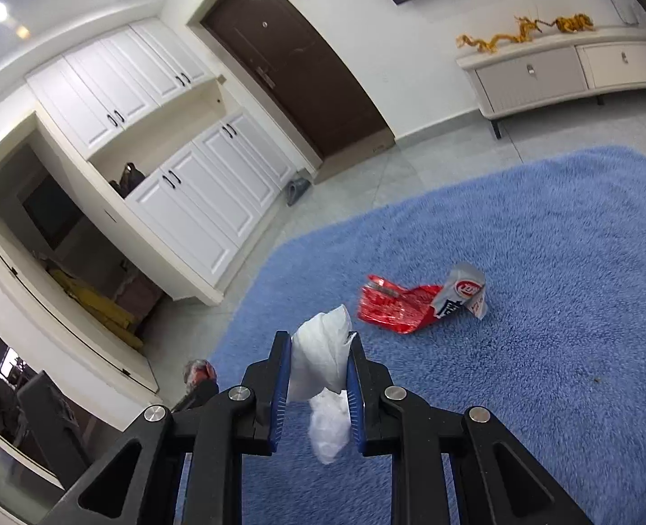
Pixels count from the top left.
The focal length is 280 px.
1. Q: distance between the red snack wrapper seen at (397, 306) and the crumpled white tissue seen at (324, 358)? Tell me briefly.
Roughly 0.12m in a straight line.
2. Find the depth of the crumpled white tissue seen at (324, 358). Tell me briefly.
Roughly 0.12m.
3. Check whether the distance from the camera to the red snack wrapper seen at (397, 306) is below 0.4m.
Yes.
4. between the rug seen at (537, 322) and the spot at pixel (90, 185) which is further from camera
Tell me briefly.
The spot at pixel (90, 185) is deeper.
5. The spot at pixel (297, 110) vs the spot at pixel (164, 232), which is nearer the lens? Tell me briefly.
The spot at pixel (164, 232) is the nearer one.
